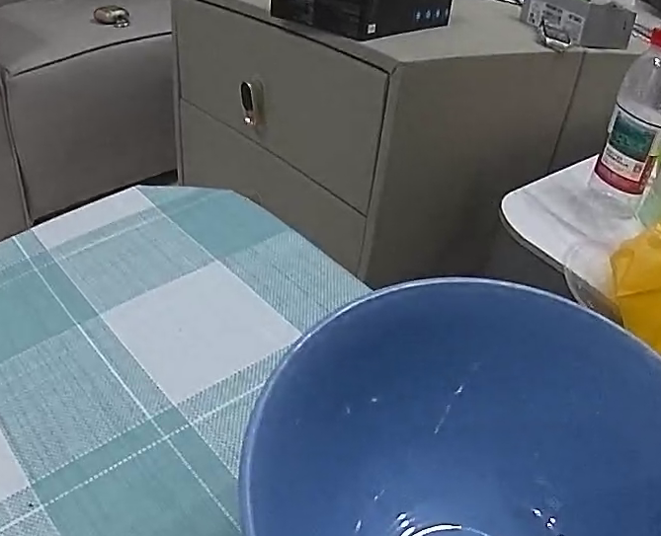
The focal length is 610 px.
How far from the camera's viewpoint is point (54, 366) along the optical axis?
0.271m

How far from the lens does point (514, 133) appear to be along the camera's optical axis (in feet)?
2.369

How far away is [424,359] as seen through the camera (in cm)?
21.3

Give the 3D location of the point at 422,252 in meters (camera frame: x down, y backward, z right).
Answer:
(-0.022, -0.741, 0.112)

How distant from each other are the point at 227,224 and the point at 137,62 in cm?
73.2

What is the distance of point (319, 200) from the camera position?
2.337ft

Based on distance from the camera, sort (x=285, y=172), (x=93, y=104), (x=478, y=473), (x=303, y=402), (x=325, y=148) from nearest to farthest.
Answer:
(x=303, y=402)
(x=478, y=473)
(x=325, y=148)
(x=285, y=172)
(x=93, y=104)

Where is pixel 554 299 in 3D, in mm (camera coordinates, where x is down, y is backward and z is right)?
(8, -215, 83)

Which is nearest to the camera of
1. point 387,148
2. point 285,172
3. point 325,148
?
point 387,148

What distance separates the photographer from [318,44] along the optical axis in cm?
60.7

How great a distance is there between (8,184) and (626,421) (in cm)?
102.7

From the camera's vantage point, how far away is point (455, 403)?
218 millimetres

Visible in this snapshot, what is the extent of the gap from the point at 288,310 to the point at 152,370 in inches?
3.12

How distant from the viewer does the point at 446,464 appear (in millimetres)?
216

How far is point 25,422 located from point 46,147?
2.788 feet

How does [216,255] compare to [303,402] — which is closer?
[303,402]

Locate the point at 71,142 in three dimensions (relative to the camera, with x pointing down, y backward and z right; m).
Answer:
(-0.240, -0.987, -0.440)

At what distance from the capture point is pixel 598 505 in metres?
0.198

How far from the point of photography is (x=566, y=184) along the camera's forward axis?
69.2 centimetres

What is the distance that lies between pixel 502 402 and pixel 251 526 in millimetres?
122

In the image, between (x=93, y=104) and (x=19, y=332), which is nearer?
(x=19, y=332)

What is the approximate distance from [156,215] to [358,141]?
0.297 meters

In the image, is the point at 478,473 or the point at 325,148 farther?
the point at 325,148
